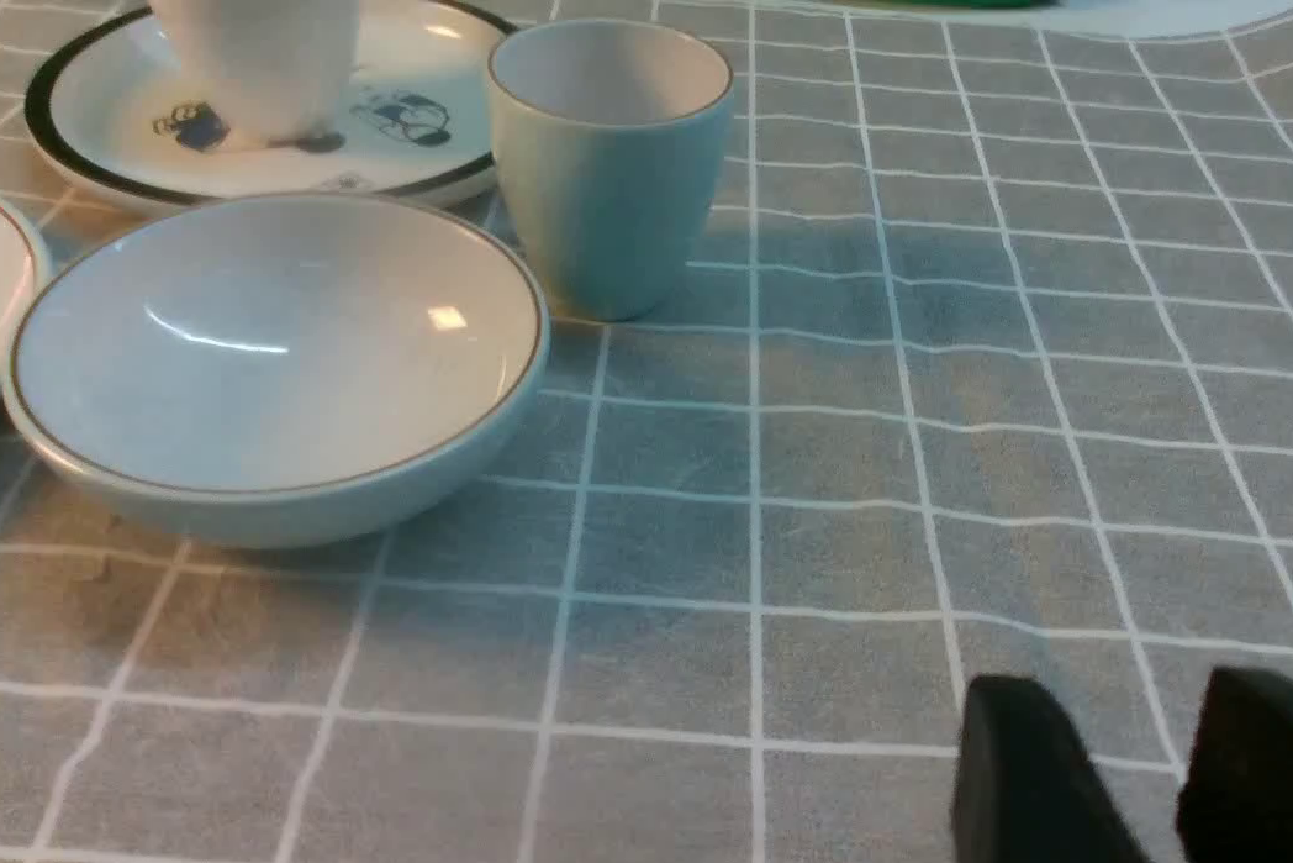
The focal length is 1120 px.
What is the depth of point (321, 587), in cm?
28.2
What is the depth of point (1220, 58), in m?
0.56
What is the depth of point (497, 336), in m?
0.31
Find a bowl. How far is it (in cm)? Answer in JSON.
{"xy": [275, 358], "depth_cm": 32.8}
